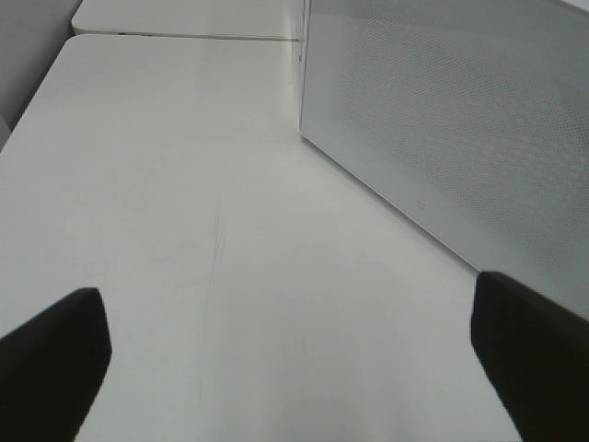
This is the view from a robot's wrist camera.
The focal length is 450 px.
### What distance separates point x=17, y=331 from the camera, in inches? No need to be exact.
~4 in

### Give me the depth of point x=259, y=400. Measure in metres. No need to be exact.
~0.34 m

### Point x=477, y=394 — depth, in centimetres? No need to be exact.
~35 cm

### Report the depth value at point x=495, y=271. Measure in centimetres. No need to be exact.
~41 cm

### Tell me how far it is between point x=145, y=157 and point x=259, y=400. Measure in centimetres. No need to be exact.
~30 cm

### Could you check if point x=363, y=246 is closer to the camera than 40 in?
yes

